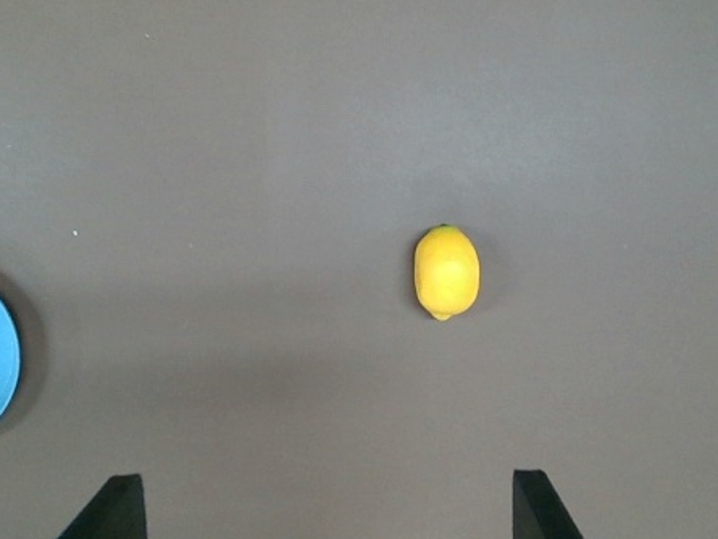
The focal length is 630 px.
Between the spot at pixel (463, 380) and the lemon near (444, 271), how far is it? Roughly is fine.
13 cm
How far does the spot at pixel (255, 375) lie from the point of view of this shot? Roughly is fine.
65 cm
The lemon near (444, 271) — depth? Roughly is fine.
58 cm
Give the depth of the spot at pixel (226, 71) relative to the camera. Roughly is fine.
61 cm
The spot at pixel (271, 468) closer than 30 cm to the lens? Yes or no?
no
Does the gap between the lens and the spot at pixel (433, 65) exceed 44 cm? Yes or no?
yes
